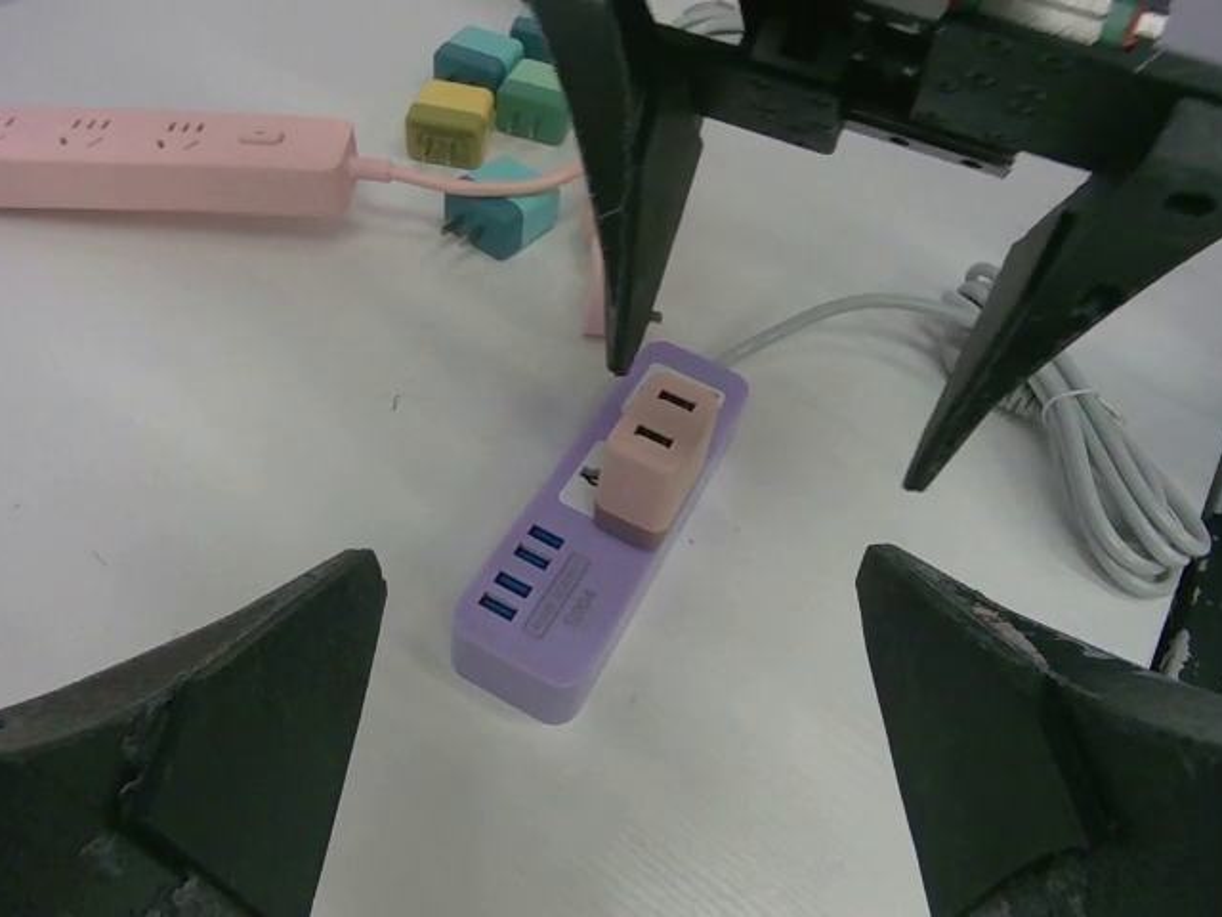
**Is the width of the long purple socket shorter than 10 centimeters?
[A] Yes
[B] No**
[A]

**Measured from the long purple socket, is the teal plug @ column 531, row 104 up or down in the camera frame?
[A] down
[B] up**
[B]

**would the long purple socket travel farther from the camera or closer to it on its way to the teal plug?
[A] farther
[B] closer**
[A]

